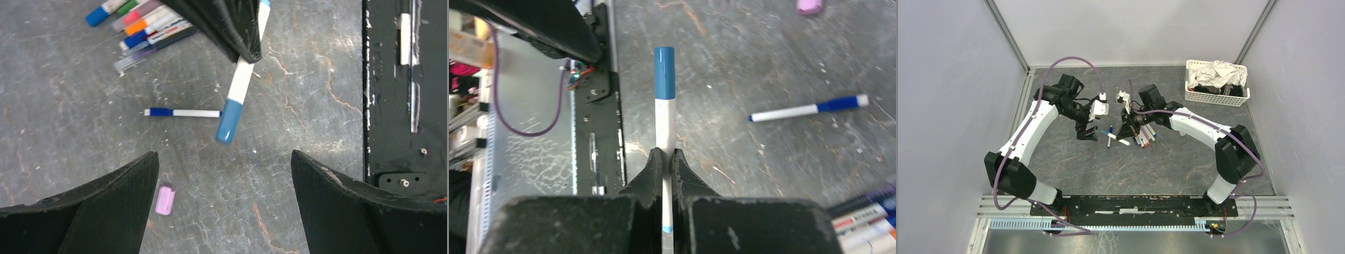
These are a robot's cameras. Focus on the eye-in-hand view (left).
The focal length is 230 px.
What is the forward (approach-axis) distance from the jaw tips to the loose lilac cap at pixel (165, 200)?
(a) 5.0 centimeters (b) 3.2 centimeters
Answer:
a
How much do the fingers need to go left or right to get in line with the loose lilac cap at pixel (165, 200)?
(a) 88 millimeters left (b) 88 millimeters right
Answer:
a
